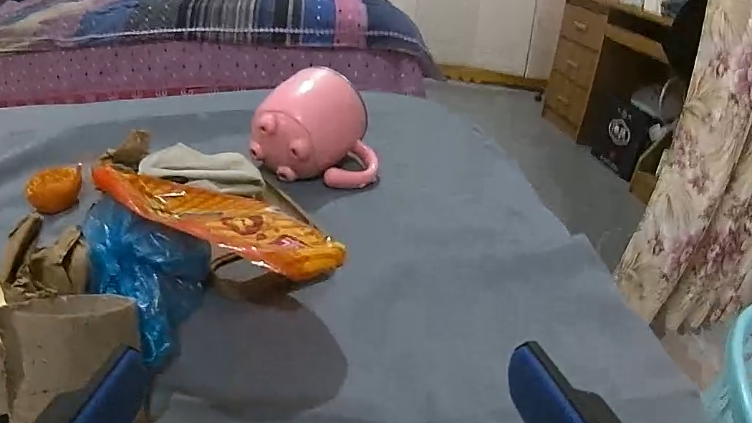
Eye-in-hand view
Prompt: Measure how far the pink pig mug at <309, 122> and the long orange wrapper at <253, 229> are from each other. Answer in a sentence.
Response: My estimate is 135mm.

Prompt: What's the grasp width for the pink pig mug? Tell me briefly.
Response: About 91mm across.

